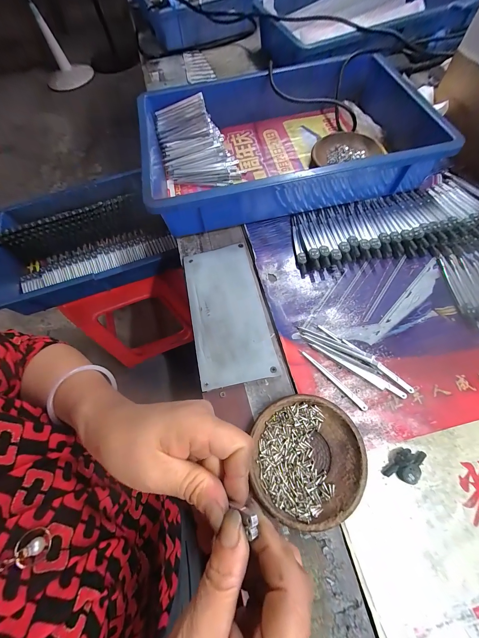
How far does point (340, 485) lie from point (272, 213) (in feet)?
1.16

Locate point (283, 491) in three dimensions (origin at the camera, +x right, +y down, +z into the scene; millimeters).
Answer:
(42, 166, 239)

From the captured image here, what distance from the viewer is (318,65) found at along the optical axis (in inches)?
17.34

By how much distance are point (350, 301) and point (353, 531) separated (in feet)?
0.81

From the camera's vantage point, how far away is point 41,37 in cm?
148.2

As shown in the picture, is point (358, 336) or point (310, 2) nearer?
point (358, 336)

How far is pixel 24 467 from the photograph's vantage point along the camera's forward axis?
7.36 inches

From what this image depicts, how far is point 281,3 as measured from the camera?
1.903 feet

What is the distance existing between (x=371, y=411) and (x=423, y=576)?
136 millimetres

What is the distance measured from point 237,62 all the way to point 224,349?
750 millimetres

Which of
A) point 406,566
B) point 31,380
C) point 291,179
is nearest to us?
point 406,566

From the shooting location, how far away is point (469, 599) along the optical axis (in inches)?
8.23

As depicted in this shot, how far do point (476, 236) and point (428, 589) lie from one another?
16.04 inches

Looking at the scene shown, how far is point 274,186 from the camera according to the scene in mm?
327

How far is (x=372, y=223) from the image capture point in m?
0.37

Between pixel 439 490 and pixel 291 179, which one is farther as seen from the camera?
pixel 291 179

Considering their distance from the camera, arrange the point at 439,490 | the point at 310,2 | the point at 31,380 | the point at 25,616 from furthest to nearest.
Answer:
1. the point at 310,2
2. the point at 31,380
3. the point at 439,490
4. the point at 25,616

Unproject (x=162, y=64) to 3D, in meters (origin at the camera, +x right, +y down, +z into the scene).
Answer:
(-0.188, -0.625, 0.608)

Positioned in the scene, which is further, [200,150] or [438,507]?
[200,150]

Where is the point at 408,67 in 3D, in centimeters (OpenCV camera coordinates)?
(31.3, -46.8, 46.1)

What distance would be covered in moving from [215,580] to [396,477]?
0.681 feet

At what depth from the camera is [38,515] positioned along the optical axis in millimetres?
185

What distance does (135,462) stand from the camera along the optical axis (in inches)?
6.33
